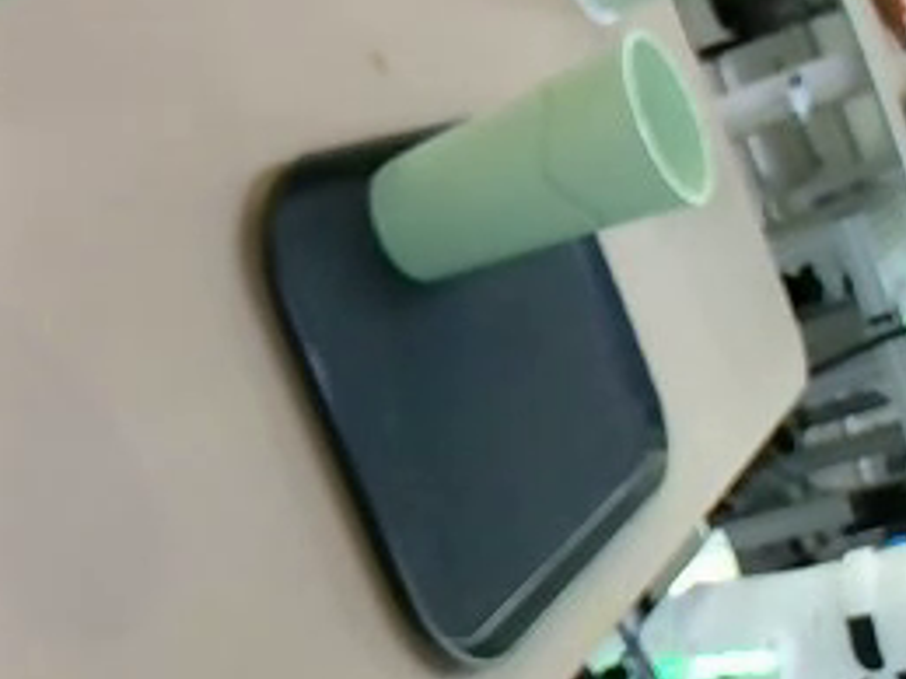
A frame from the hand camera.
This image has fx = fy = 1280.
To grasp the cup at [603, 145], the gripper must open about 0.07 metres.
